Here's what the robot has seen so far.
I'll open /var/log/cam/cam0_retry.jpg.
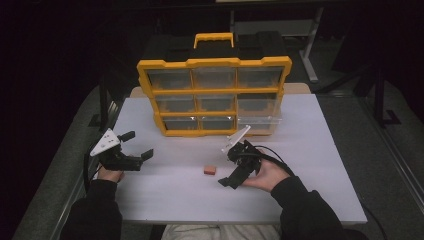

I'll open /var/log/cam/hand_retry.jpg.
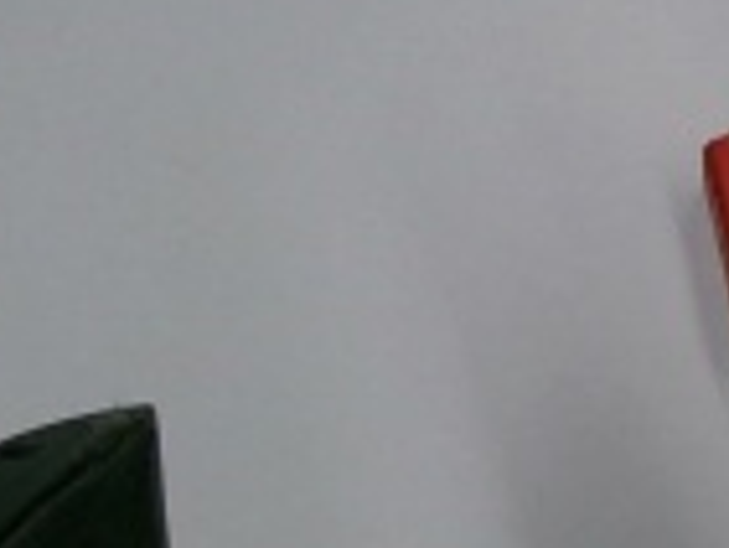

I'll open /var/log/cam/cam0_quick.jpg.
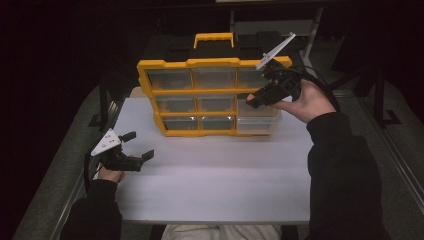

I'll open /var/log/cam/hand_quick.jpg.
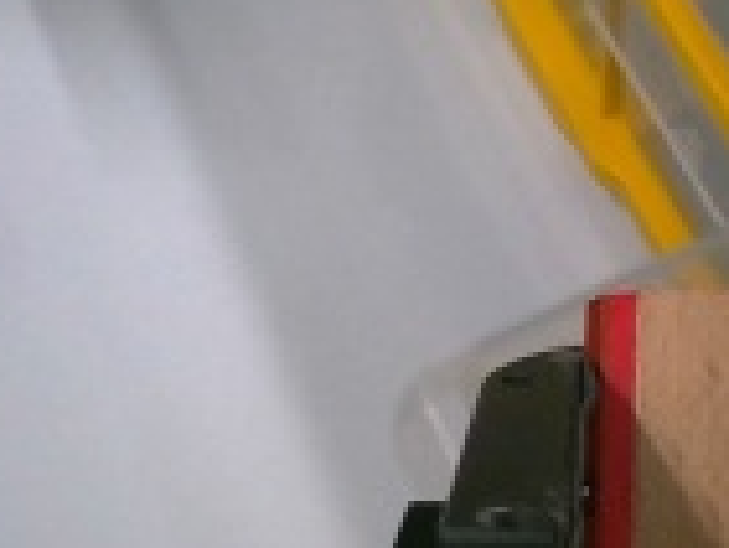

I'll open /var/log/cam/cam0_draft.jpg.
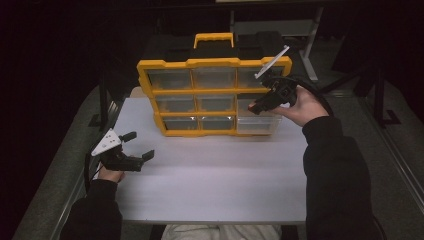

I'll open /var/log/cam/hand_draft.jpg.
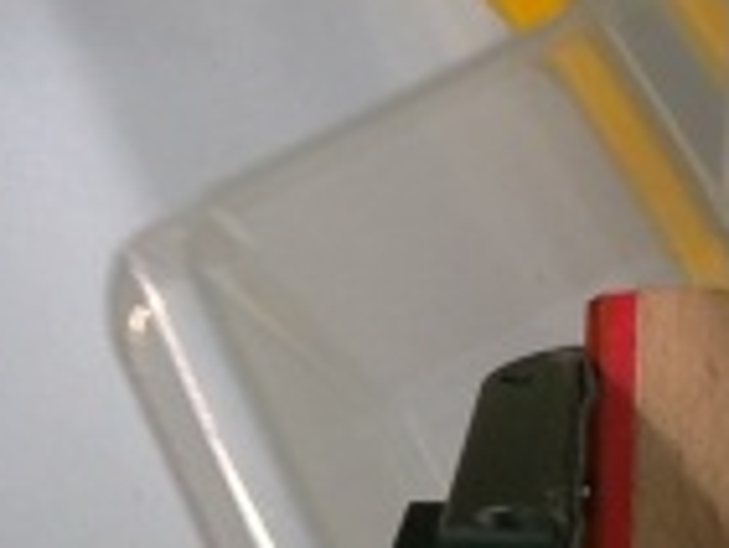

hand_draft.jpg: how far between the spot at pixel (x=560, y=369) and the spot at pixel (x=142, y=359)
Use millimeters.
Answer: Approximately 45 millimetres.
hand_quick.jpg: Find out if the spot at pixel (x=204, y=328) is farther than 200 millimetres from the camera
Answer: Yes.
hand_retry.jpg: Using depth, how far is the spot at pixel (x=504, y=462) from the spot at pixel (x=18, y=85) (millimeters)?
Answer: Approximately 118 millimetres.
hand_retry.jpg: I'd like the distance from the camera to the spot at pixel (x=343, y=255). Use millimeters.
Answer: Approximately 195 millimetres.
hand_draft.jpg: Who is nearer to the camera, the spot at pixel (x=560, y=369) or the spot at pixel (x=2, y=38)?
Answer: The spot at pixel (x=560, y=369).
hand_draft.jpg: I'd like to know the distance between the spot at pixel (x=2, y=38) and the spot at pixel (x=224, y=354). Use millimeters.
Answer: Approximately 300 millimetres.
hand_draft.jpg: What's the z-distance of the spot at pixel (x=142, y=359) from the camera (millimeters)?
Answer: Approximately 115 millimetres.
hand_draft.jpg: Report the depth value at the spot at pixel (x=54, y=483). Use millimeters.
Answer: Approximately 331 millimetres.
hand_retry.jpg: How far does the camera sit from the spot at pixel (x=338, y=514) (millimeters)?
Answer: Approximately 178 millimetres.
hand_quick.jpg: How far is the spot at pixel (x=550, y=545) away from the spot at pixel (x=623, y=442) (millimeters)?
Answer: Approximately 17 millimetres.
